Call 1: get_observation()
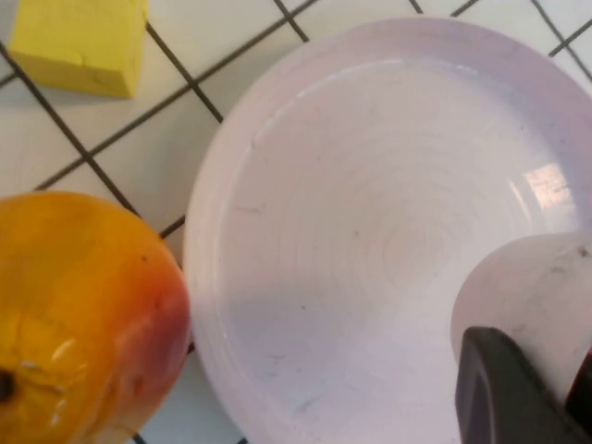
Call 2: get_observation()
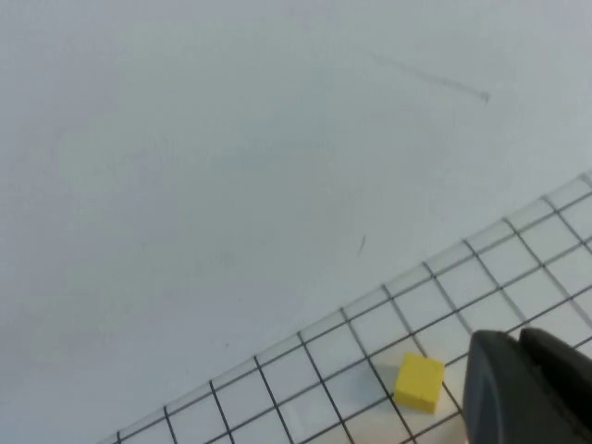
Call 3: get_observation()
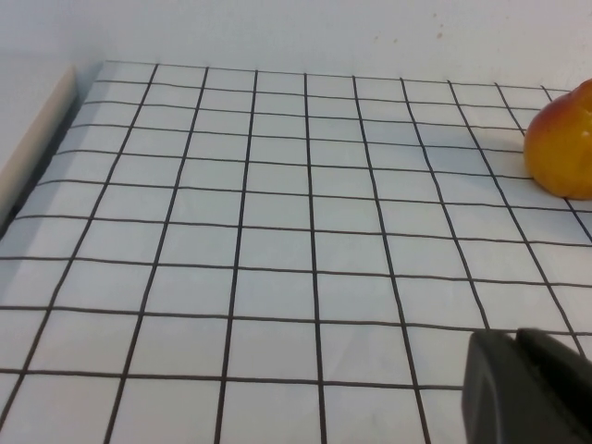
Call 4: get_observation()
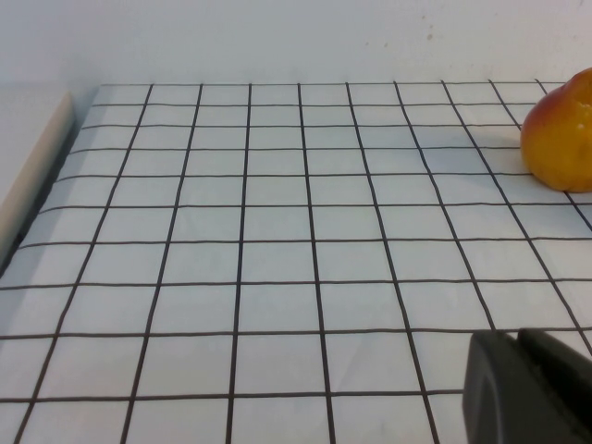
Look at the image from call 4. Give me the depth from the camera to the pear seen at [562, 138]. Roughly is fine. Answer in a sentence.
The range from the camera to the pear seen at [562, 138] is 39 centimetres.
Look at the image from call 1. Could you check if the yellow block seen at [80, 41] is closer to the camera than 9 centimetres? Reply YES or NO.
NO
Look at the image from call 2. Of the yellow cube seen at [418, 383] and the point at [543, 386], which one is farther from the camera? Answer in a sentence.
Between the point at [543, 386] and the yellow cube seen at [418, 383], the one lying at greater depth is the yellow cube seen at [418, 383].
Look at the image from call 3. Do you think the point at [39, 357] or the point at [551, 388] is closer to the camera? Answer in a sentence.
Comparing how far the point at [39, 357] and the point at [551, 388] are from the camera, the nearer is the point at [551, 388].
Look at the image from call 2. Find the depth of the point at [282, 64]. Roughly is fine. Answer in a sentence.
The point at [282, 64] appears at a camera distance of 33 centimetres.
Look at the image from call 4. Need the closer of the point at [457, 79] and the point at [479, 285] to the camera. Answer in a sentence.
Between the point at [479, 285] and the point at [457, 79], the nearer to the camera turns out to be the point at [479, 285].
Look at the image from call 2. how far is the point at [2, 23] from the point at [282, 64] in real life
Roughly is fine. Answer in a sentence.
The point at [2, 23] lies at a distance from the point at [282, 64] of about 14 centimetres.
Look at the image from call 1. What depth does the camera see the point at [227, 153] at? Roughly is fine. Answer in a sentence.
The point at [227, 153] appears at a camera distance of 22 centimetres.
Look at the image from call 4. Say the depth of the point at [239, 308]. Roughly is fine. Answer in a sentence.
The point at [239, 308] lies at roughly 32 centimetres from the camera.
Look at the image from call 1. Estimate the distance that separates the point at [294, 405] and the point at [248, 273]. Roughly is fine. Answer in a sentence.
From the point at [294, 405] to the point at [248, 273] it is 5 centimetres.
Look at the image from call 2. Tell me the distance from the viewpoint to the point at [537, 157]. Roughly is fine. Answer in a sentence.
The distance between the lens and the point at [537, 157] is 54 centimetres.
